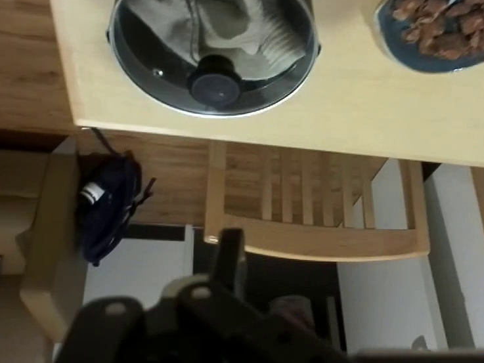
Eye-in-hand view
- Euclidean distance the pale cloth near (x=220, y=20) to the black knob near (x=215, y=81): 2.9 inches
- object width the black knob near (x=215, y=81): 1.9 inches
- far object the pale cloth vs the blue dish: The blue dish
